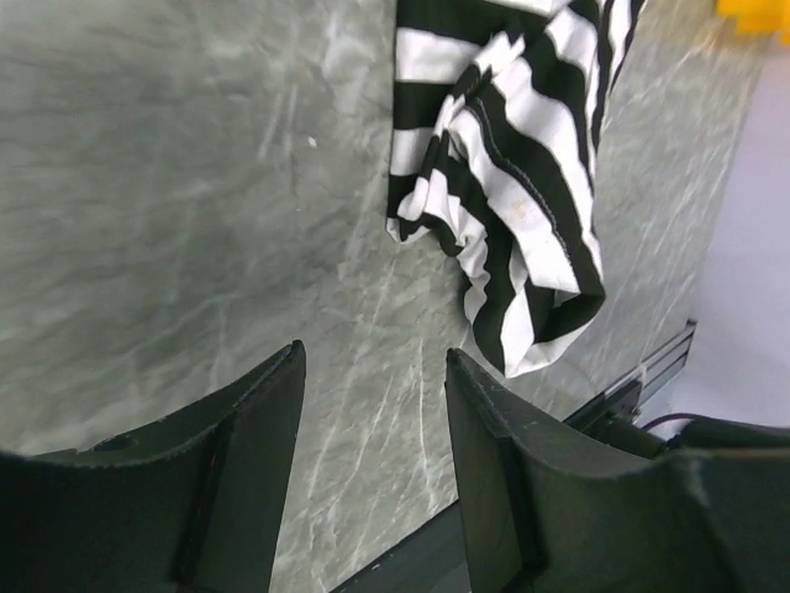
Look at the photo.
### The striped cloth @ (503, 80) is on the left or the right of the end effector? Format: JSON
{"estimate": "right"}

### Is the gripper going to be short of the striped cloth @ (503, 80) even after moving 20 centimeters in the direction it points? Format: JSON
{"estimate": false}

